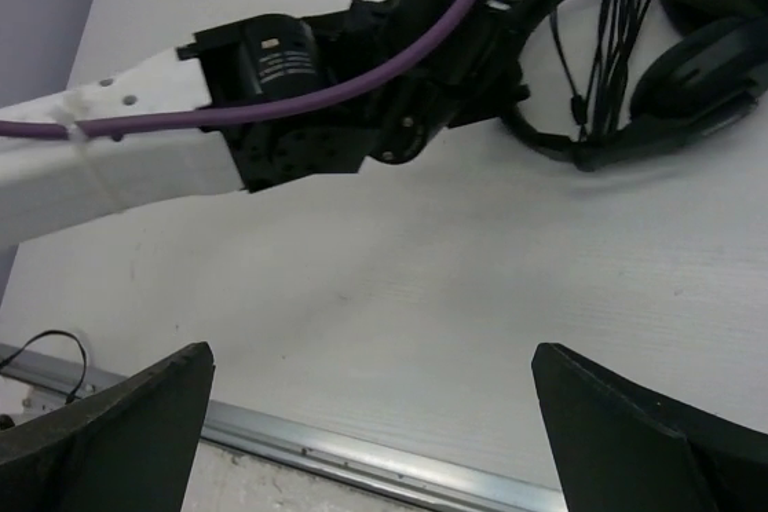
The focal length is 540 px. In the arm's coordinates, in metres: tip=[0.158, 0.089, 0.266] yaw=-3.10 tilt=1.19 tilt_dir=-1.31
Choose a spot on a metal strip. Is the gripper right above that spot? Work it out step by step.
Metal strip: pixel (526, 511)
Where the gripper would land: (557, 402)
Offset right in the picture ≈ -0.028 m
Offset up in the picture ≈ -0.074 m
Picture right, in the arm's axes = (cos(yaw), sin(yaw)) = (cos(-3.10), sin(-3.10)) = (-0.999, -0.042)
Picture up, in the arm's axes = (-sin(yaw), cos(yaw)) = (0.042, -0.999)
Move = offset right · picture right + offset up · picture up = -0.028 · (-0.999, -0.042) + (-0.074) · (0.042, -0.999) = (0.025, 0.075) m
Target = tip + move = (0.158, 0.089) + (0.025, 0.075) = (0.183, 0.164) m
Distance to move = √(0.025² + 0.075²) = 0.079 m
Lined up (within 0.02 m)? 0.079 ≥ 0.02, so no
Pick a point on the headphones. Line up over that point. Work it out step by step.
Headphones: pixel (731, 4)
Where the gripper would land: (557, 402)
Offset right in the picture ≈ 0.143 m
Offset up in the picture ≈ 0.241 m
Picture right, in the arm's axes = (cos(yaw), sin(yaw)) = (cos(-3.10), sin(-3.10)) = (-0.999, -0.042)
Picture up, in the arm's axes = (-sin(yaw), cos(yaw)) = (0.042, -0.999)
Move = offset right · picture right + offset up · picture up = 0.143 · (-0.999, -0.042) + 0.241 · (0.042, -0.999) = (-0.133, -0.247) m
Target = tip + move = (0.158, 0.089) + (-0.133, -0.247) = (0.025, -0.158) m
Distance to move = √((-0.133)² + (-0.247)²) = 0.281 m
Lined up already (within 0.02 m)? 0.281 ≥ 0.02, so no
